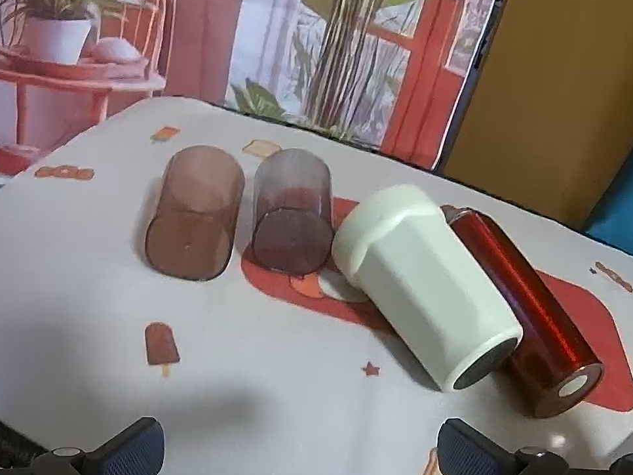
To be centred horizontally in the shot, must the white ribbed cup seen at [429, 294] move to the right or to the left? left
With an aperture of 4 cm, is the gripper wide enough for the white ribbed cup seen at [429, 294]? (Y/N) N
